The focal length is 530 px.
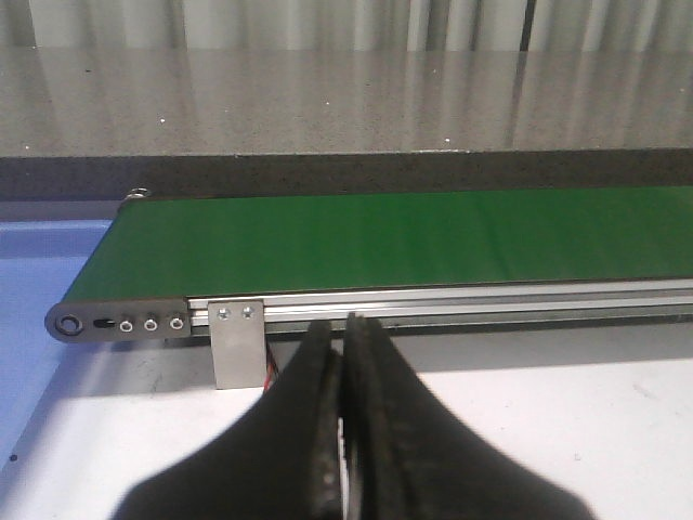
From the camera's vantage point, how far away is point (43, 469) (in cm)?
29.8

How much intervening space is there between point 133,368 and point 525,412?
265 millimetres

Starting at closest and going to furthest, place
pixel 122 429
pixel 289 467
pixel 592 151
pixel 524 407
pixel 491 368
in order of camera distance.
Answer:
pixel 289 467 → pixel 122 429 → pixel 524 407 → pixel 491 368 → pixel 592 151

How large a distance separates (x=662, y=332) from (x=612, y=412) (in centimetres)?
11.1

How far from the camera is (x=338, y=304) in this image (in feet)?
1.100

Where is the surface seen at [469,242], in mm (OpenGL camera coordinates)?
(90, -5, -390)

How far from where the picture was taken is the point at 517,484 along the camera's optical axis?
0.060 metres

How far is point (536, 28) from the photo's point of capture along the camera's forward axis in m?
1.106

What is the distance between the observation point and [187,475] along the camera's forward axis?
61mm

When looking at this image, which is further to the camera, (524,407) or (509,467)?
(524,407)

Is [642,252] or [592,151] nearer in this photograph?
[642,252]

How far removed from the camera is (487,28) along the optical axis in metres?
1.110

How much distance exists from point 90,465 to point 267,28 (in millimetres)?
947

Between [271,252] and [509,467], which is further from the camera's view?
[271,252]

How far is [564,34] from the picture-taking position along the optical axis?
1.123 m

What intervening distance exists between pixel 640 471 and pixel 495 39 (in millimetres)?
984

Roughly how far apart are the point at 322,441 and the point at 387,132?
1.666 ft

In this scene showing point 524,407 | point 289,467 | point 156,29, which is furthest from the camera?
point 156,29

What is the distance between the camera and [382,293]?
335 millimetres

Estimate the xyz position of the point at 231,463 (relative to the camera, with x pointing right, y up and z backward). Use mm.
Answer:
(-14, -27, -63)

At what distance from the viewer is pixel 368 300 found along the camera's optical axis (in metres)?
0.336

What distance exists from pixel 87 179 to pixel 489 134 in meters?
0.395

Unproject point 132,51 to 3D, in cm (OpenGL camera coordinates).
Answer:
(-40.6, 34.8, -101.1)
